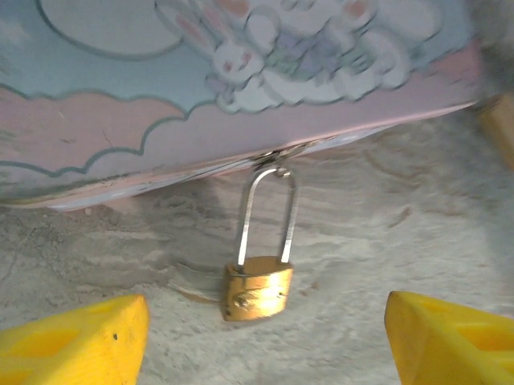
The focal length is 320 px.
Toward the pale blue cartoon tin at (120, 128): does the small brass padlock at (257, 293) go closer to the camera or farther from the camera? closer
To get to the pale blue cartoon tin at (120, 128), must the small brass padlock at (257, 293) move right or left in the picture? left
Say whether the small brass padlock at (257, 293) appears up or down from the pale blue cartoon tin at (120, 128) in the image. down
